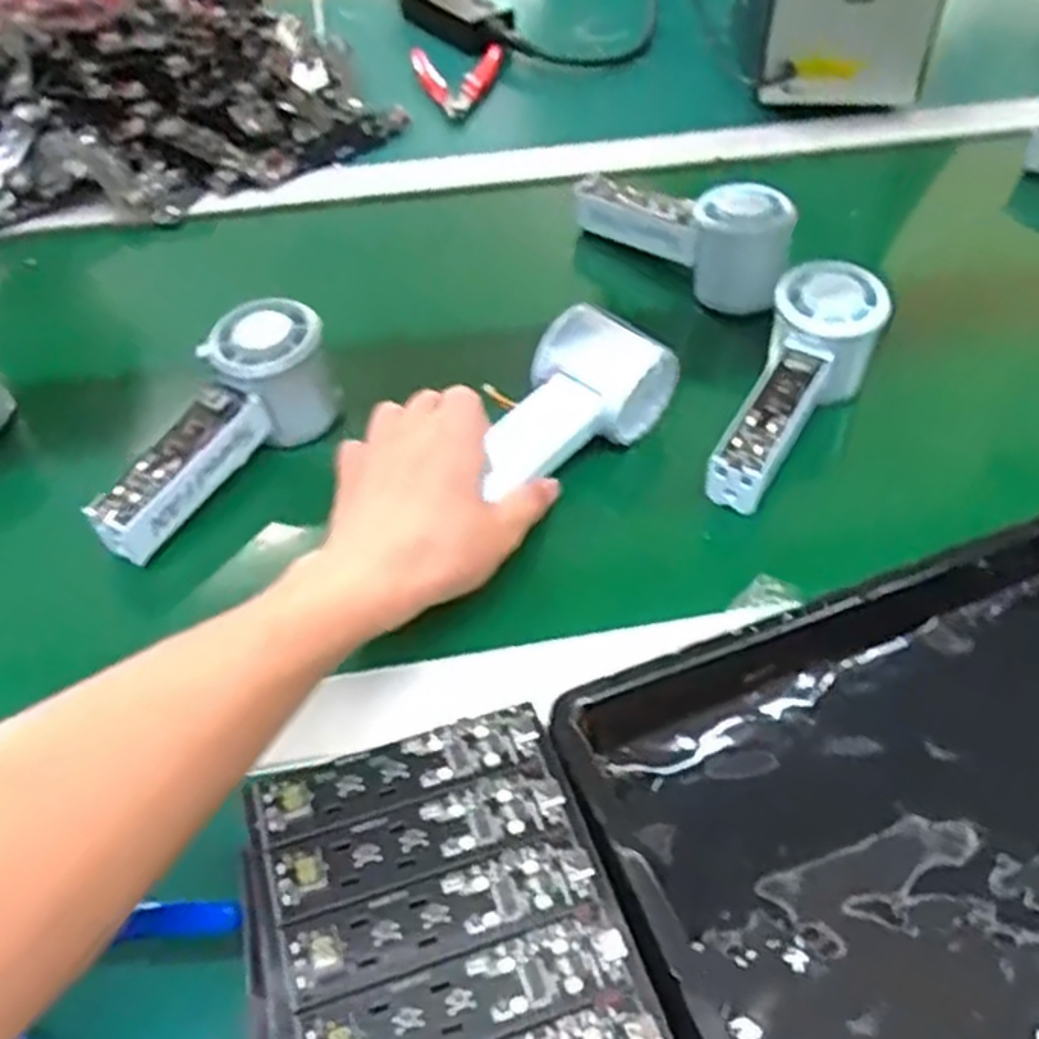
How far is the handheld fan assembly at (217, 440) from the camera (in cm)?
50.3
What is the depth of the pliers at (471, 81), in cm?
81.1
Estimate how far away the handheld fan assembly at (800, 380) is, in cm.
51.9
